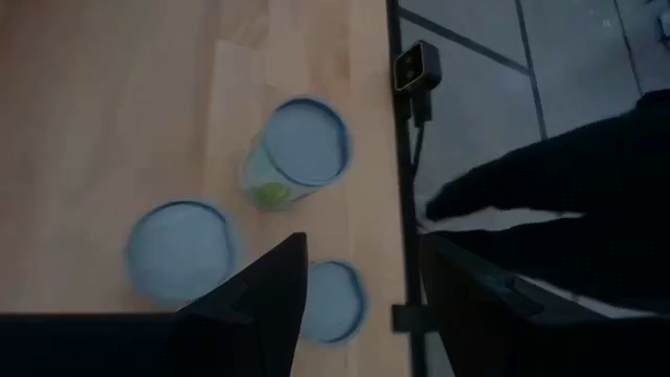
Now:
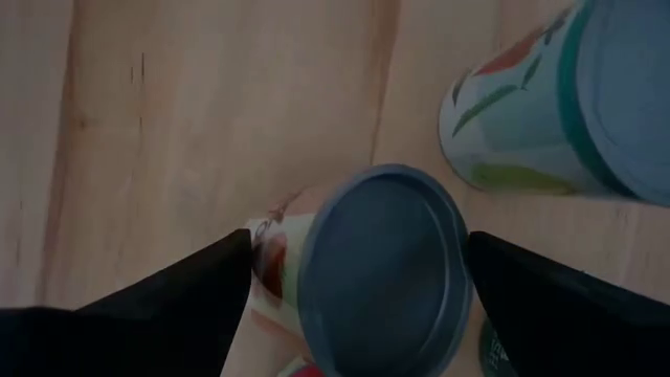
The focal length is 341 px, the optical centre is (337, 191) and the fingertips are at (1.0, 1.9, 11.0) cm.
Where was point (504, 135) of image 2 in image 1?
[259, 171]
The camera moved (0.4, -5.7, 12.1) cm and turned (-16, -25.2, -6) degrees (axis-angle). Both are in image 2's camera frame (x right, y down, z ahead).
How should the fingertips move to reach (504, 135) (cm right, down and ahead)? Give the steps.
In image 1: (259, 171)
Lens distortion: small
Corrected for the turn = (259, 171) rotated by (16, 25.2, 6) degrees = (420, 69)
Parallax in x = 420 - 504 = -84 px
Pixels from centre = 420 - 337 = 83 px
Depth = (focal length * move right - pixels from centre * move ahead) / parallax = (341 * 0.4 - 83 * 12.1) / (-84) = (136.4 - 1004.3) / (-84) = -867.9 / (-84) = 10.3 cm
Right of the camera = (x - centre x) * depth / focal length = (504 - 337) * 10.3 / 341 = 5.0 cm
Down from the camera = (y - centre y) * depth / focal length = (135 - 191) * 10.3 / 341 = -1.7 cm
From the fingertips = (right, down, depth) - fingertips = (5.0, -1.7, 10.3) - (1.0, 1.9, 11.0) = (4.0, -3.6, -0.7) cm
Is that point where the fingertips would close? no
